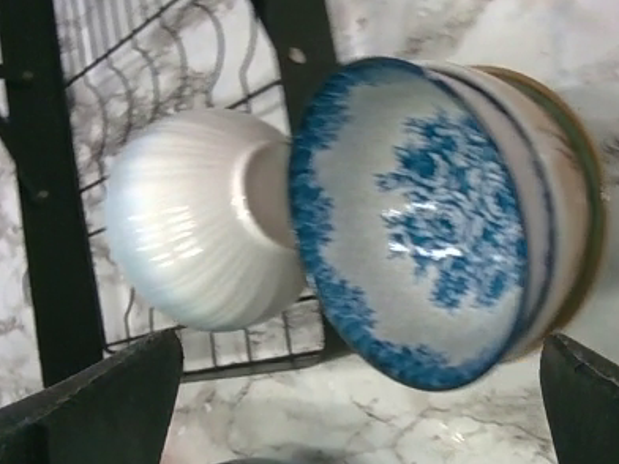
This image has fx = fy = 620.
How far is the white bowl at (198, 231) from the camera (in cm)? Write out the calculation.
Physical size ≈ 10.7 cm
Edge pixels: (187, 111), (214, 330)
Size in pixels = √((214 − 187)² + (330 − 111)²) = 221 px
Depth = focal length × physical size ÷ size in pixels = 620 × 10.7 ÷ 221 = 30.0 cm
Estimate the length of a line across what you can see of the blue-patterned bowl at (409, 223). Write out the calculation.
Physical size ≈ 11.6 cm
Edge pixels: (377, 58), (440, 388)
Size in pixels = √((440 − 377)² + (388 − 58)²) = 336 px
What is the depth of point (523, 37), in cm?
29.5
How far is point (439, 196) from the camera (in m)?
0.26
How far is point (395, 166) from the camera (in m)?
0.26
